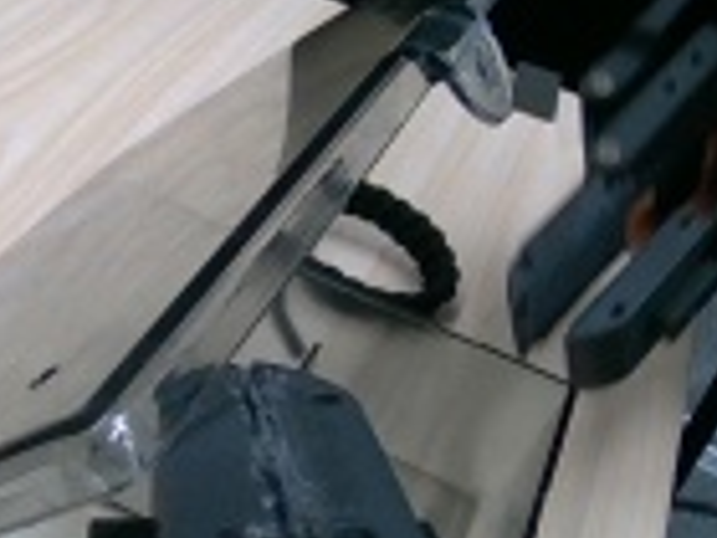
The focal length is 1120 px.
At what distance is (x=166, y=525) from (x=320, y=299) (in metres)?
0.27

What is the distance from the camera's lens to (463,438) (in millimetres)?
318

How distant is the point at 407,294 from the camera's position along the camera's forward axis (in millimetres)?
363

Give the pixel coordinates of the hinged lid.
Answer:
(89, 325)

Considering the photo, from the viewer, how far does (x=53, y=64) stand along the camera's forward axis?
41.9 cm

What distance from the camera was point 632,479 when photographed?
0.33m

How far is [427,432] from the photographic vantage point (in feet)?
1.03

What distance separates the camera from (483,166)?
17.88 inches

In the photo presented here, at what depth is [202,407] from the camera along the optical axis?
103 mm

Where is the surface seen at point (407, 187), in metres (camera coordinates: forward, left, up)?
(0.425, -0.016, 0.029)

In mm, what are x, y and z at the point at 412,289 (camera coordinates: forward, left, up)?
(371, -16, -7)

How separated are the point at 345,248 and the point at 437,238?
30 millimetres

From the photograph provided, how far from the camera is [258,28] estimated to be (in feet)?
1.62
